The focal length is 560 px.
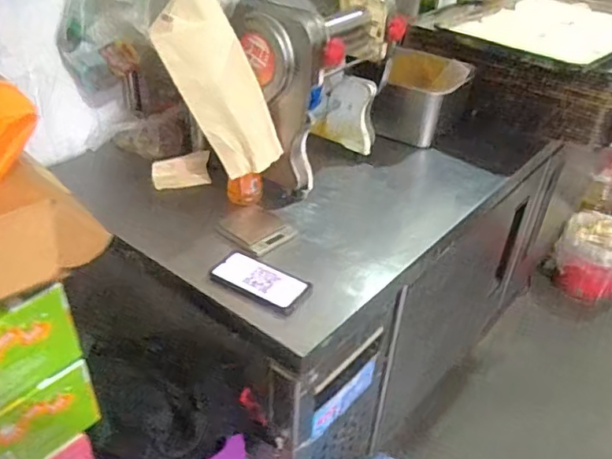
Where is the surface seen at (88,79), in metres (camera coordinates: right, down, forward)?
(-0.477, -0.328, 1.228)

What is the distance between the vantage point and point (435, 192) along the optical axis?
4.323 ft

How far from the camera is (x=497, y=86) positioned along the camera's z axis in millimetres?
1451

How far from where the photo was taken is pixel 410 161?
4.479 feet

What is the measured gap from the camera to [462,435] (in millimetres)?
1700

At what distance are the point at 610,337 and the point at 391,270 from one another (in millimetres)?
1416

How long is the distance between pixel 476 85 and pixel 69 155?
40.43 inches

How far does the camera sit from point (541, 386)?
6.182 ft

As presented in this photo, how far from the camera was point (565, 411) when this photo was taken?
1.810 metres

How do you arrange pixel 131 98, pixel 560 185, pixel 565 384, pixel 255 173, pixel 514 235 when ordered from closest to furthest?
pixel 255 173 < pixel 131 98 < pixel 514 235 < pixel 565 384 < pixel 560 185

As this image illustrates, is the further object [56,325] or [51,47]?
[51,47]

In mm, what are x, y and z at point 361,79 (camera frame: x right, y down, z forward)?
(119, -326, 1259)

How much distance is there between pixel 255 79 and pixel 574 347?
5.096 ft

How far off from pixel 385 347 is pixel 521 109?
2.410 feet

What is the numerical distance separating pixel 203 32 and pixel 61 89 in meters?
0.458

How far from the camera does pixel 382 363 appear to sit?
1.156 metres

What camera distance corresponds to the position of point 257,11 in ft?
3.401

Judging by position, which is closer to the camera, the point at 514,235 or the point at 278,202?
the point at 278,202

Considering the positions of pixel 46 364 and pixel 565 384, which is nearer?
pixel 46 364

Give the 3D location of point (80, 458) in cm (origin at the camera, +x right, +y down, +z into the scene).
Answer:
(-29.4, 30.0, 70.3)

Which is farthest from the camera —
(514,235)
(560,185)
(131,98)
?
(560,185)

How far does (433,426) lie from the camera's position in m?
1.716

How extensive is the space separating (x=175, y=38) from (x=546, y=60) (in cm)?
84.4
